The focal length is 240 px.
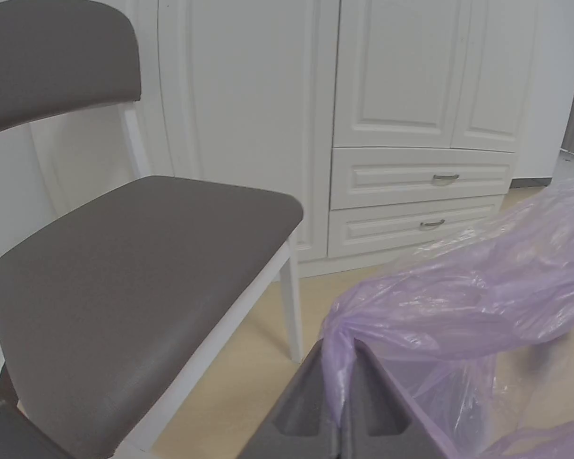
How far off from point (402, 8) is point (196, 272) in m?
0.70

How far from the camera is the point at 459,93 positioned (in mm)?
541

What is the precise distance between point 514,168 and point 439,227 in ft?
1.40

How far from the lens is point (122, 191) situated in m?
0.41

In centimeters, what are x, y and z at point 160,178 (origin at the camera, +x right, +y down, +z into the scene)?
(-25.0, -9.6, 46.2)

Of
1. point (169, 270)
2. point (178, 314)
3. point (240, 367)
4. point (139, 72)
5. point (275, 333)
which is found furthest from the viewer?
point (275, 333)

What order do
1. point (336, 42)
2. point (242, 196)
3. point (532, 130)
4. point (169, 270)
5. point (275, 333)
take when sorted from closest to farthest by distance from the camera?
point (169, 270), point (242, 196), point (336, 42), point (275, 333), point (532, 130)

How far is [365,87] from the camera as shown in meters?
0.52

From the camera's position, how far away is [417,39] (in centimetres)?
45.9

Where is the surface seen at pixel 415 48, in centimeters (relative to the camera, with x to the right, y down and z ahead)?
(31.0, -47.0, 47.2)

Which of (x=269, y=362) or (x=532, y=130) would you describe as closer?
(x=269, y=362)

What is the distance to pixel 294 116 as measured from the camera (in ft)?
1.80

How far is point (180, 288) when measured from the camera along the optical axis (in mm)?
208

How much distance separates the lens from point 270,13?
418 millimetres

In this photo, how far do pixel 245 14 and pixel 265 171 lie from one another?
0.37 m

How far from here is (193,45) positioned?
44.0 cm

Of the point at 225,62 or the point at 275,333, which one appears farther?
the point at 275,333

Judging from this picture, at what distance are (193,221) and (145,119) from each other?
0.38m

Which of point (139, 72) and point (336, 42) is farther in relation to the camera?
point (336, 42)

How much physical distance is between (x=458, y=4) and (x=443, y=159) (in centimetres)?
47.7

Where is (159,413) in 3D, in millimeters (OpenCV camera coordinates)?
(-111, 148, 167)

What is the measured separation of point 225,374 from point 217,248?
0.46 metres

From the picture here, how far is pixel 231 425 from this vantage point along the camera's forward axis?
45.1 cm
